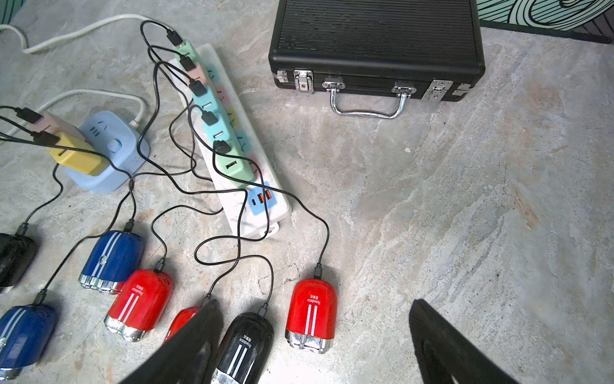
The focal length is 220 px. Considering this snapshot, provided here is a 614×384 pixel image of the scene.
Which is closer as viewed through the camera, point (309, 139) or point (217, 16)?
point (309, 139)

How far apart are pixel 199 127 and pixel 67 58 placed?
1.087 ft

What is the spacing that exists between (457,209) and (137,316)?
0.43 m

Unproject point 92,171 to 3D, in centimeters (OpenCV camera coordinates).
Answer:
(-30.0, -2.3, 29.3)

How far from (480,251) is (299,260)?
24.6 cm

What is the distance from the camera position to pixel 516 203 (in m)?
0.31

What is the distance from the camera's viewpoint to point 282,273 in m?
0.29

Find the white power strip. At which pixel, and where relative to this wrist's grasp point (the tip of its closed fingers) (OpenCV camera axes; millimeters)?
(279, 213), offset (-44, -22, 189)

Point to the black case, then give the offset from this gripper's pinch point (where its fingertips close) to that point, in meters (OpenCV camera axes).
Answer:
(375, 33), offset (0.091, -0.264, 0.220)

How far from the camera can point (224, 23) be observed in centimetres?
41.3

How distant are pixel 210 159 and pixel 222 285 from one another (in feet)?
0.53

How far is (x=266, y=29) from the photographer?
0.41 metres

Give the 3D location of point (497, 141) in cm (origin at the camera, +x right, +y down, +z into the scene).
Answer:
(28.7, -6.9, 33.4)

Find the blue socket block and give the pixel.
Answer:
(99, 133)

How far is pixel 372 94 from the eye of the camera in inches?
13.70

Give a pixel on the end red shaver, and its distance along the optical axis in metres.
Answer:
(312, 312), 0.248 metres

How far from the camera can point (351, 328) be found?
0.27 m

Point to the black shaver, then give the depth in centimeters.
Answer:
[245, 346], 24.2 centimeters

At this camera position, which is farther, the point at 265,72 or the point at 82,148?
the point at 265,72

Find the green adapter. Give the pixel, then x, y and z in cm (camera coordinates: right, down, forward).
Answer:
(232, 162), at (-9.4, -3.0, 25.2)

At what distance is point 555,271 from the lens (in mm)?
284

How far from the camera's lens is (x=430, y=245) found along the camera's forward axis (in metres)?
0.29
